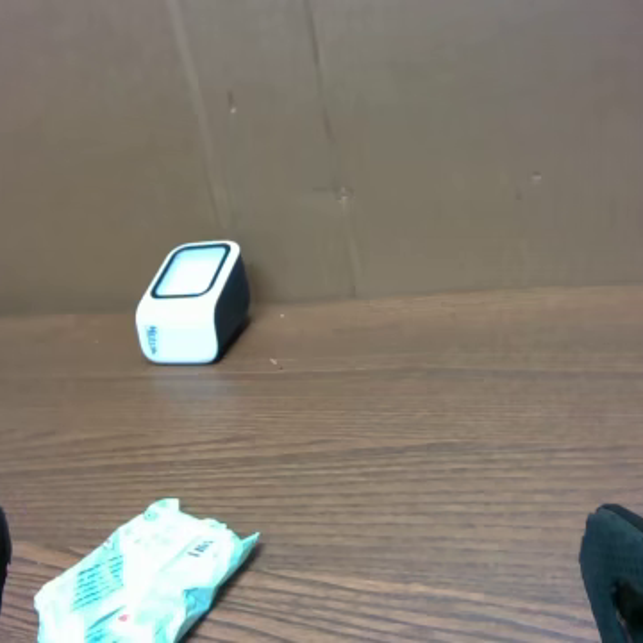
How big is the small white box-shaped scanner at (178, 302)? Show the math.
Physical size ~ 11.3 cm
Endpoints: (140, 302), (249, 302)
Size in the image = 249 - 140 = 109 px
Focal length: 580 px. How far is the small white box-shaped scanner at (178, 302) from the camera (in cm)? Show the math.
Depth = focal length * physical size / size in the image = 580 * 11.3 / 109 = 60.1 cm
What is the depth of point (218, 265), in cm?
60.2
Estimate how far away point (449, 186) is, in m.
0.584
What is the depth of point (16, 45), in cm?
66.1
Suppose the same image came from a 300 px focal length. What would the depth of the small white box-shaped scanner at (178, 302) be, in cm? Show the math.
Depth = focal length * physical size / size in the image = 300 * 11.3 / 109 = 31.1 cm
